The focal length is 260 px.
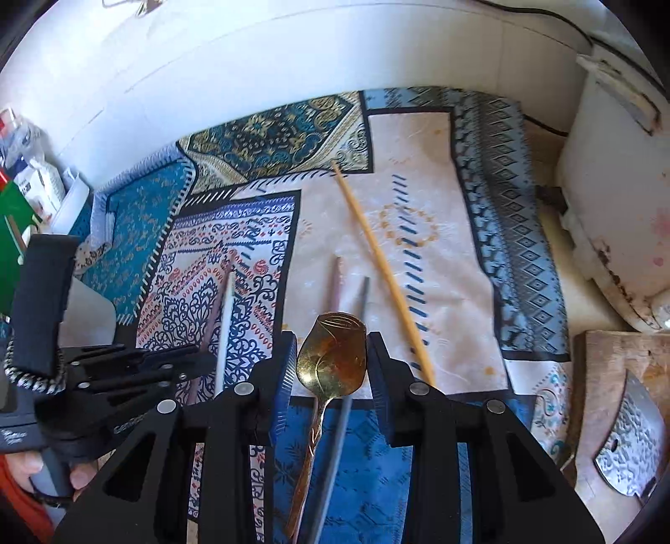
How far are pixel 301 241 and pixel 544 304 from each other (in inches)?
8.71

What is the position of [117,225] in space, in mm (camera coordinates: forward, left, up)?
(322, 354, 86)

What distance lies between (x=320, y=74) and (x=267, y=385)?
0.907 ft

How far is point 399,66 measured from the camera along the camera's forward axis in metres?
0.187

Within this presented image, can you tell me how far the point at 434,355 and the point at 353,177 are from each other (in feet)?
0.613

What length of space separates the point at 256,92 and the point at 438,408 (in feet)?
1.032

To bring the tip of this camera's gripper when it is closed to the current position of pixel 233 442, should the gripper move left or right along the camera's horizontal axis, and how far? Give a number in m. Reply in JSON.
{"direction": "left", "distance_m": 0.026}

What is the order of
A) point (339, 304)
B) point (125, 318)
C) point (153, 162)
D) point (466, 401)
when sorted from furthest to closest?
point (153, 162) > point (125, 318) > point (339, 304) > point (466, 401)

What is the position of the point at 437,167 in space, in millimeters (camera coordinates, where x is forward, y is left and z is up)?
(238, -116, 115)

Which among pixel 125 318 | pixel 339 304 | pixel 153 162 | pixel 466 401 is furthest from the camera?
pixel 153 162

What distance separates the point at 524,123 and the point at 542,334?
209 millimetres

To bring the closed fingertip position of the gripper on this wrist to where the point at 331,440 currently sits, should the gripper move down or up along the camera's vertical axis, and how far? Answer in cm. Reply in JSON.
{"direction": "down", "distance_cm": 7.4}

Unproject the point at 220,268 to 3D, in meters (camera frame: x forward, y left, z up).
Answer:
(0.232, 0.102, 0.008)

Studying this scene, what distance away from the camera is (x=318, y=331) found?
12.0 centimetres

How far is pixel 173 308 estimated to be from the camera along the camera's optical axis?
222mm

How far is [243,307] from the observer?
0.205 m

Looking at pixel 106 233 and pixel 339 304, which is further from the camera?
pixel 106 233

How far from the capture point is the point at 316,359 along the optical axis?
0.114 meters

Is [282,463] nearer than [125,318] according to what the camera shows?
Yes

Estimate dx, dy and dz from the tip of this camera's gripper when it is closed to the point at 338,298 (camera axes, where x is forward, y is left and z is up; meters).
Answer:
(0.065, -0.007, 0.020)

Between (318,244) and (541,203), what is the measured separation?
0.225 m

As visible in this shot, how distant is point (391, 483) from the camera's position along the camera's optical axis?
0.127m

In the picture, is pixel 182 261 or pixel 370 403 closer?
pixel 370 403

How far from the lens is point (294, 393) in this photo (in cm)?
17.0

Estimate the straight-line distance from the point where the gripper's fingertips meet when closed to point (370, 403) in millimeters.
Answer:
63

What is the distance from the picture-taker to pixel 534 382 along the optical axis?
0.132m

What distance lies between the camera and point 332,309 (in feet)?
0.623
